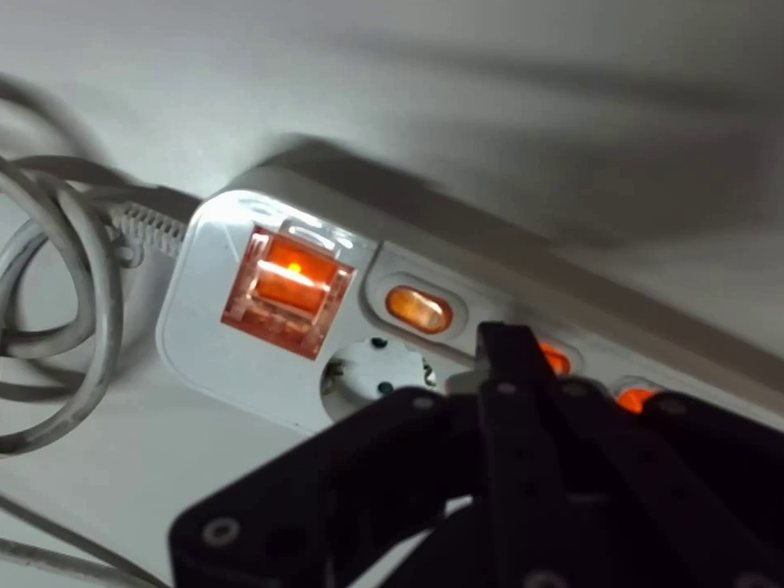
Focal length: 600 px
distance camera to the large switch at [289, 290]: 18.7 centimetres
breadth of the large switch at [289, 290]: 3.3 centimetres
